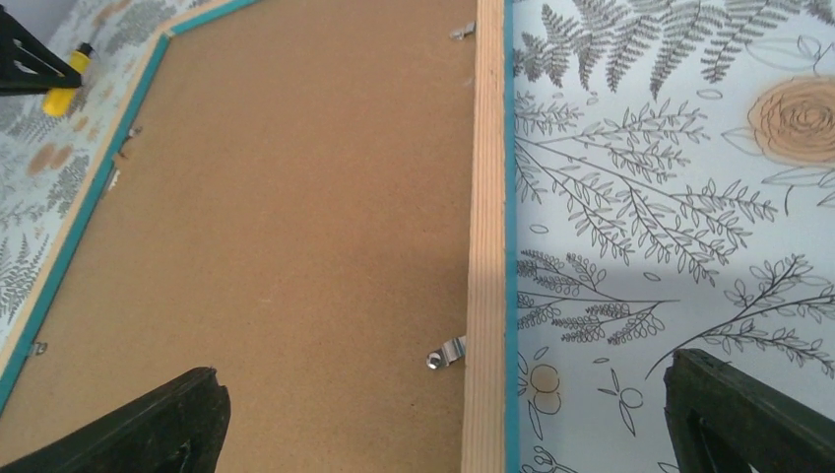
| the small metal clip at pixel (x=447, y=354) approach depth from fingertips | 0.06 m |
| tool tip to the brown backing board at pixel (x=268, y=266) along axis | 0.12 m |
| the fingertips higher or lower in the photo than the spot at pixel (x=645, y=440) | higher |
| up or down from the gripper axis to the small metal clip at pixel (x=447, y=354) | down |
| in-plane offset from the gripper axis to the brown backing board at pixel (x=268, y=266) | left 0.09 m / down 0.04 m |
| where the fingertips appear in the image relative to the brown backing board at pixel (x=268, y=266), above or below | below |
